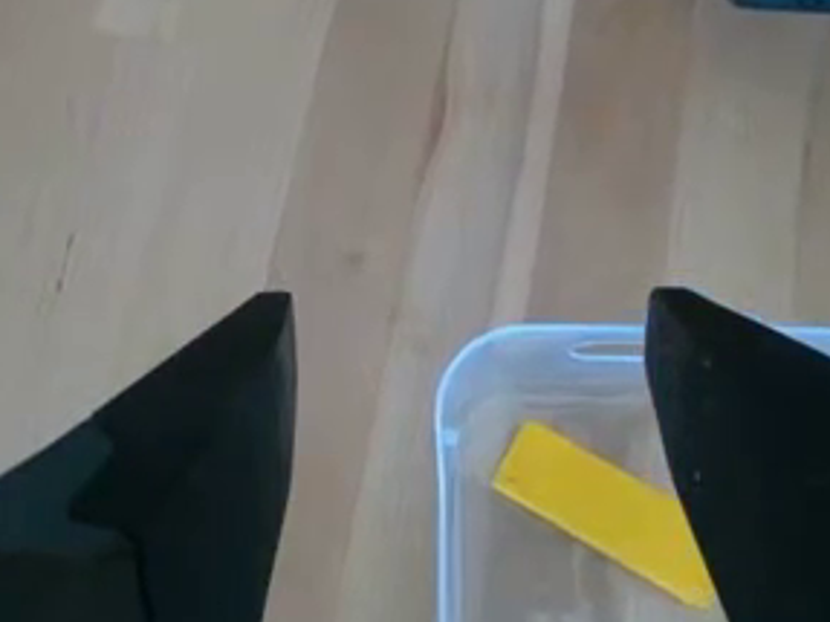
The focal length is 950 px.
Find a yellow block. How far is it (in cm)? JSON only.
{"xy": [617, 516], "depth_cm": 30.1}
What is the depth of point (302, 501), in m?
0.317
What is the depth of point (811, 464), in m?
0.074
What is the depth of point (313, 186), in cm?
35.4
